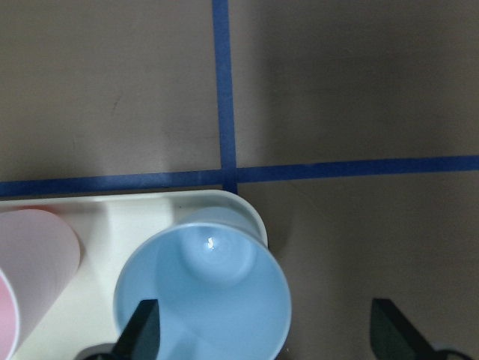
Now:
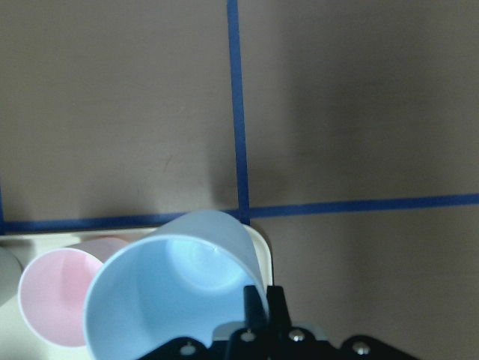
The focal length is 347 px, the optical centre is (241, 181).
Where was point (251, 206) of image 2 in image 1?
[239, 166]
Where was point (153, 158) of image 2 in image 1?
[95, 94]
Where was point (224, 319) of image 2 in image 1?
out of view
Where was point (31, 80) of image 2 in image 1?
out of view
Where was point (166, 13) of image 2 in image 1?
out of view
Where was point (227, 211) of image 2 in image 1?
[203, 172]
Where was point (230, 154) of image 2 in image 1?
[209, 90]
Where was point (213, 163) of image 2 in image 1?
[184, 104]
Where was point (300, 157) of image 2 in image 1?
[309, 97]
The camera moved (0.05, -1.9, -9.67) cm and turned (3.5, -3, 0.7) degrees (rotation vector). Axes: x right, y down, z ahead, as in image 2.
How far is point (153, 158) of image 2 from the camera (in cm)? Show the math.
Same point in image 1: (95, 94)
Lens distortion: small
Corrected for the turn = (95, 94) rotated by (-3.5, 3, -0.7) degrees = (117, 119)
Disparity in y = 119 − 158 = -39 px
Pixels from centre = 119 − 181 = -62 px
Depth = (focal length × move down − pixels from centre × move ahead) / disparity = (347 × (-1.9) − (-62) × (-9.67)) / (-39) = (-659.3 − 599.54) / (-39) = -1258.84 / (-39) = 32.3 cm
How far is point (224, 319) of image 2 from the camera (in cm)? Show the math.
Same point in image 1: out of view, so can't triangulate
Estimated depth ≈ 19.3 cm
